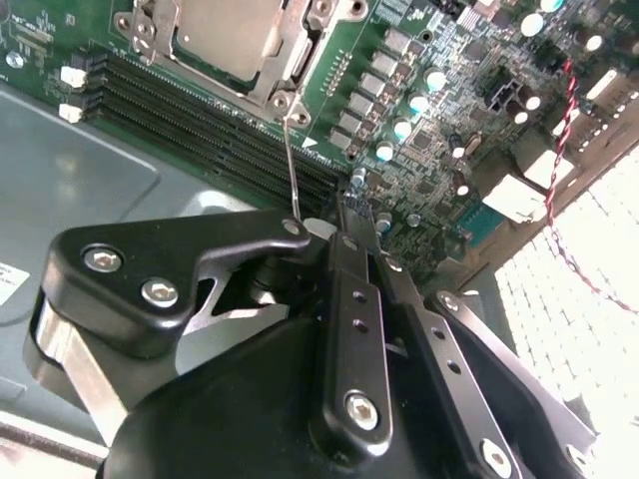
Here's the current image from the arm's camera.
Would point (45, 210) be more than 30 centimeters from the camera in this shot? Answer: no
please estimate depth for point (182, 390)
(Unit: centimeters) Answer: 6.2 centimeters
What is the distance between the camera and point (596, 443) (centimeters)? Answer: 8.5 centimeters
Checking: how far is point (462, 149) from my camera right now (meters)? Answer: 0.185 meters
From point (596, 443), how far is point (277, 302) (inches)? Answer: 3.2 inches
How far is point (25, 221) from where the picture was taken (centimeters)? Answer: 16.6 centimeters
